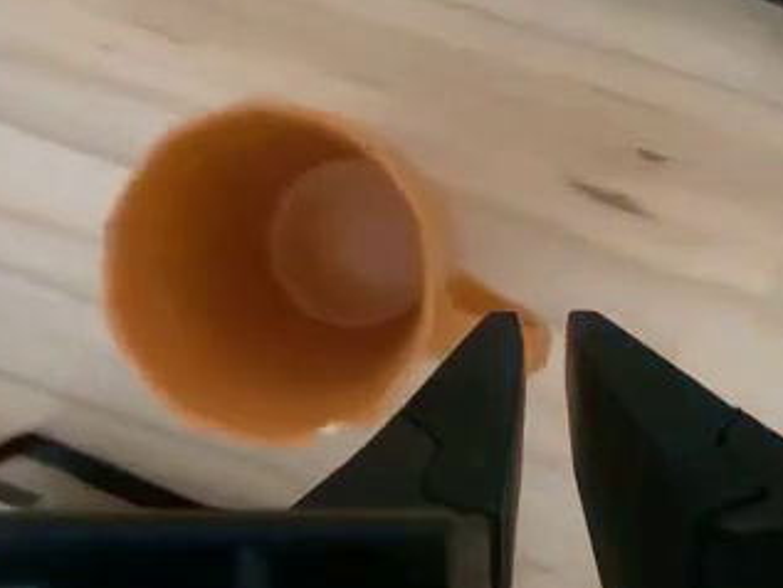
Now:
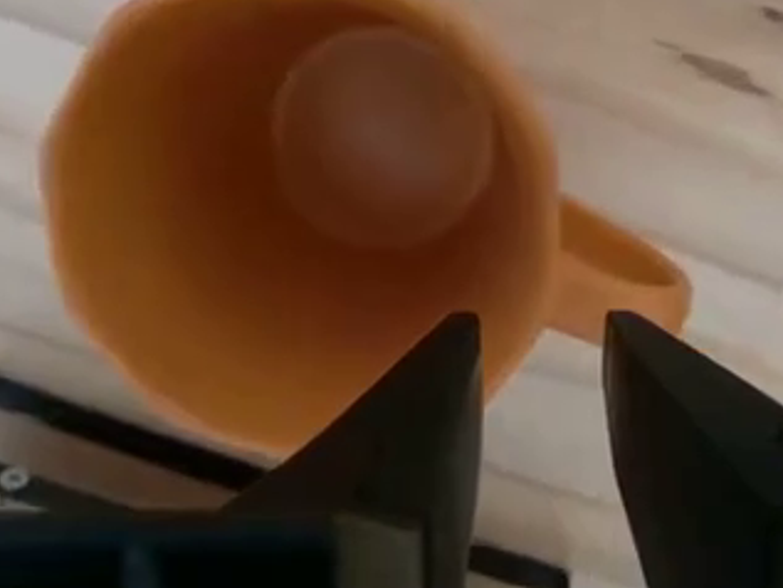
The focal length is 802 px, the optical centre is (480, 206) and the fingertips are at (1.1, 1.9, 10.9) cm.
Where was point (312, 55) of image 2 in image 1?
[299, 180]
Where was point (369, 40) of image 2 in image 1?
[343, 170]
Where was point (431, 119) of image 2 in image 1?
[389, 230]
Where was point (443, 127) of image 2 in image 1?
[398, 236]
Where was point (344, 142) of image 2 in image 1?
[325, 246]
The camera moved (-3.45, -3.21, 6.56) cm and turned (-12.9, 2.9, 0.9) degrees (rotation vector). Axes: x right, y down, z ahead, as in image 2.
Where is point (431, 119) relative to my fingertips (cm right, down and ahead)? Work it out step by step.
In image 1: (389, 230)
Lens distortion: small
Without the rotation = (389, 230) rotated by (12.9, -2.9, -0.9) degrees = (344, 49)
Parallax in x = 344 - 431 = -87 px
Pixels from centre = 344 - 480 = -136 px
Depth = (focal length * move right - pixels from centre * move ahead) / parallax = (802 * (-3.45) - (-136) * 6.56) / (-87) = (-2766.9 - (-892.16)) / (-87) = -1874.74 / (-87) = 21.5 cm
Right of the camera = (x - centre x) * depth / focal length = (431 - 480) * 21.5 / 802 = -1.3 cm
Down from the camera = (y - centre y) * depth / focal length = (119 - 206) * 21.5 / 802 = -2.3 cm
Offset = (right, down, depth) - fingertips = (-1.3, -2.3, 21.5) - (1.1, 1.9, 10.9) = (-2.4, -4.2, 10.6) cm
Between the fingers? no
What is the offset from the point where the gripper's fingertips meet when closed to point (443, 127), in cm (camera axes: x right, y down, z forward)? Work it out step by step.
In image 1: (398, 236)
Lens distortion: small
Without the rotation = (398, 236) rotated by (12.9, -2.9, -0.9) degrees = (354, 55)
Parallax in x = 354 - 443 = -89 px
Pixels from centre = 354 - 480 = -126 px
Depth = (focal length * move right - pixels from centre * move ahead) / parallax = (802 * (-3.45) - (-126) * 6.56) / (-89) = (-2766.9 - (-826.56)) / (-89) = -1940.34 / (-89) = 21.8 cm
Right of the camera = (x - centre x) * depth / focal length = (443 - 480) * 21.8 / 802 = -1.0 cm
Down from the camera = (y - centre y) * depth / focal length = (127 - 206) * 21.8 / 802 = -2.1 cm
Offset = (right, down, depth) - fingertips = (-1.0, -2.1, 21.8) - (1.1, 1.9, 10.9) = (-2.1, -4.0, 10.9) cm
Between the fingers? no
